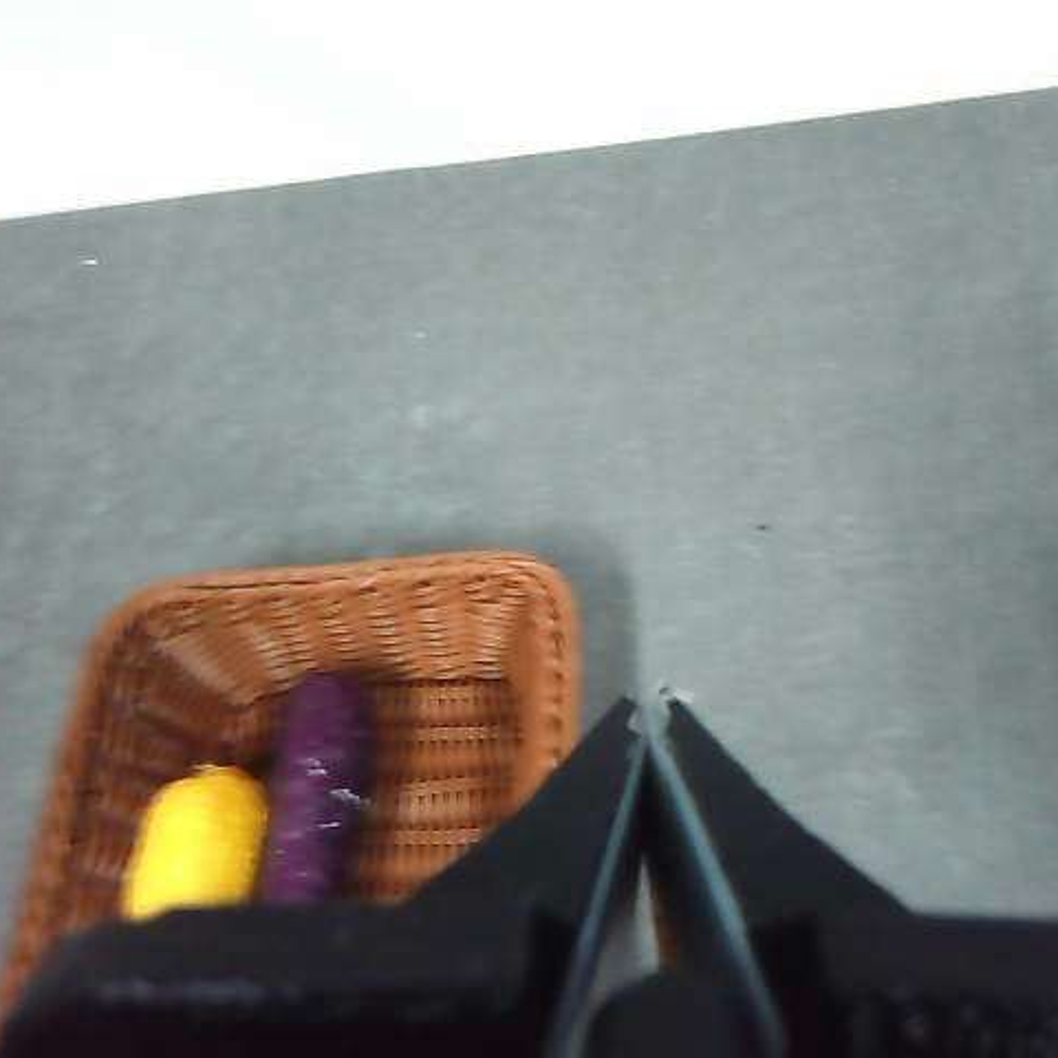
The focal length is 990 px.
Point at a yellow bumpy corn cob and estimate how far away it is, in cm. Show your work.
Location: (203, 825)
Endpoints: (137, 843), (261, 843)
Apparent span = 261 − 137 = 124 px
Actual span ≈ 4.4 cm
Distance from the camera = focal length × actual span / apparent span = 990 × 4.4 / 124 = 35.1 cm
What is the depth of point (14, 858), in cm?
41.5
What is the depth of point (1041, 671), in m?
0.43
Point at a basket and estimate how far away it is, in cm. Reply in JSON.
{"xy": [457, 640], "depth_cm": 41.9}
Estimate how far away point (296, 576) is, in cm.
40.2
